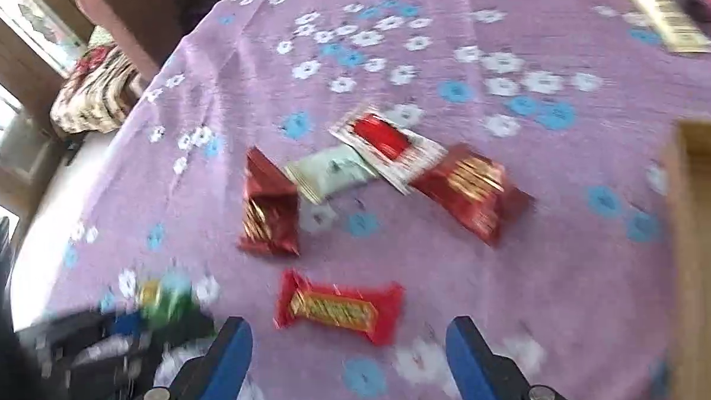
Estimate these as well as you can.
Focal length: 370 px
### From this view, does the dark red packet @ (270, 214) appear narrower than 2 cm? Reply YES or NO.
NO

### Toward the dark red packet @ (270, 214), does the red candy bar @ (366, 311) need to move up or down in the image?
up

